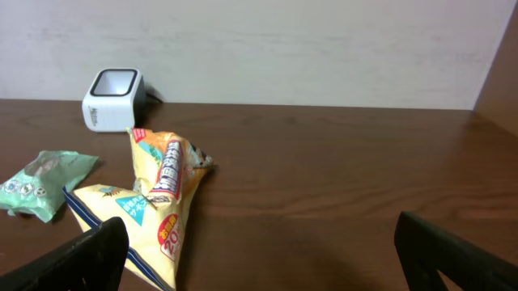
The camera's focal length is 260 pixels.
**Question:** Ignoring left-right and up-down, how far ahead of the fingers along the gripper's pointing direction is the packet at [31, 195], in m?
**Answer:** 0.166

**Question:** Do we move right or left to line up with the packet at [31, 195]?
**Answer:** left

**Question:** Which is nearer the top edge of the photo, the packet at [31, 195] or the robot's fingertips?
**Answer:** the packet at [31, 195]

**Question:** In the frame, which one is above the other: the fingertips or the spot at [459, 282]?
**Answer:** the fingertips

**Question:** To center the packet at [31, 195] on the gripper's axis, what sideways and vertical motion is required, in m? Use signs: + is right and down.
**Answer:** [-0.252, 0.100]

